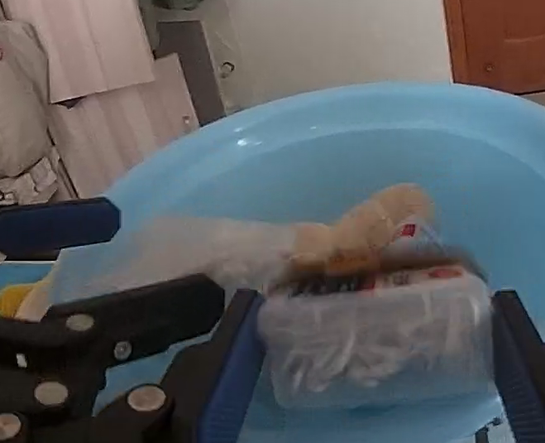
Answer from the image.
point (304, 315) depth = 11.0 centimetres
front-most of point (71, 352), point (475, 436) = point (71, 352)
point (136, 119) vs point (123, 55) farther = point (136, 119)
distance camera to point (139, 106) = 109.0 centimetres
point (343, 294) depth (from camera) = 11.1 centimetres
3D distance between point (139, 106) and point (123, 55) = 18.1 centimetres
distance between point (475, 436) and point (343, 294) = 13.7 centimetres
straight-line distance point (71, 352) to point (136, 119) = 106.5 centimetres
